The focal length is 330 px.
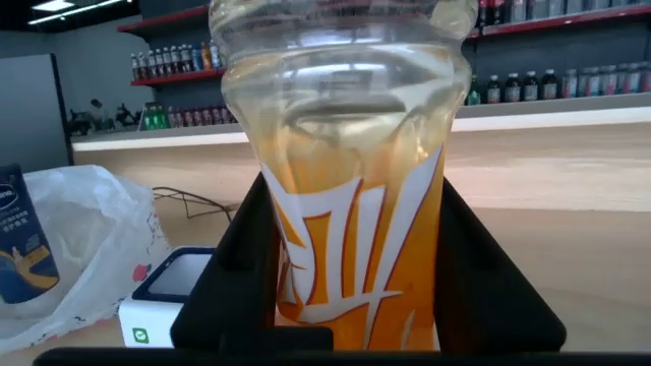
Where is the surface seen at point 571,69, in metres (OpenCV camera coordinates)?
(1.277, -0.587, 1.699)

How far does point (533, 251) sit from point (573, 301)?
111mm

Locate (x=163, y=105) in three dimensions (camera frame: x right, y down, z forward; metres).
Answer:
(-1.237, -0.599, 2.543)

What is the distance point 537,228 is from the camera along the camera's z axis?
1.770ft

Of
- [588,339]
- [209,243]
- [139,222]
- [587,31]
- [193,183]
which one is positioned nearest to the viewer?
[588,339]

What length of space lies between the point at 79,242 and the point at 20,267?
109 millimetres

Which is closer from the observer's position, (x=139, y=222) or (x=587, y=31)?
(x=139, y=222)

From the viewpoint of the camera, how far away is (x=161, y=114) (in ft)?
7.92

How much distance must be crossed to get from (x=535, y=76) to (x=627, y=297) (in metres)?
1.69

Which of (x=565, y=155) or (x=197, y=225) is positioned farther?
(x=197, y=225)

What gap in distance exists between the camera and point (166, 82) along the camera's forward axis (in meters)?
2.35

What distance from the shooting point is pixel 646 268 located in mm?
444

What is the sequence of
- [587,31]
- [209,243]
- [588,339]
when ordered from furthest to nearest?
[587,31], [209,243], [588,339]

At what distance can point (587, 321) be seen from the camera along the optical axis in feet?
1.22

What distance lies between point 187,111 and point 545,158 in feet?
7.99

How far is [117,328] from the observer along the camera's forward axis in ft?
1.34

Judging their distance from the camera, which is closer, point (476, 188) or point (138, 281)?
point (138, 281)

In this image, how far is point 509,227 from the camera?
21.62 inches

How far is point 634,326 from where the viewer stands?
14.14 inches

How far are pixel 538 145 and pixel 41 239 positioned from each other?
0.74 metres

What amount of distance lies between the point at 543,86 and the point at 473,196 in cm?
156.3

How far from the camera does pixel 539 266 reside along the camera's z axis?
0.47 meters

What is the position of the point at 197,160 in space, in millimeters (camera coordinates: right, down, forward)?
(-300, -54, 788)
